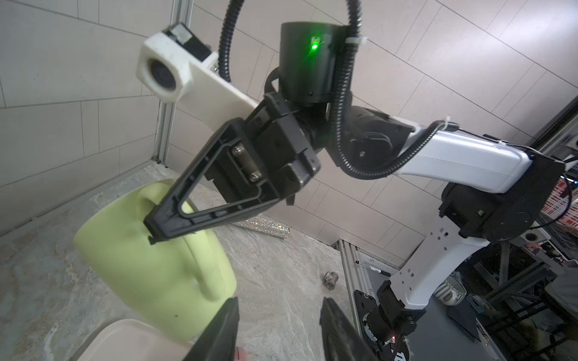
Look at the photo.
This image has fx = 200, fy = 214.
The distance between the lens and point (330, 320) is 0.077 m.
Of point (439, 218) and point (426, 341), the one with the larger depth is point (426, 341).
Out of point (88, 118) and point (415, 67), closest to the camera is point (88, 118).
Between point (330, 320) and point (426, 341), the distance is 0.699 m.
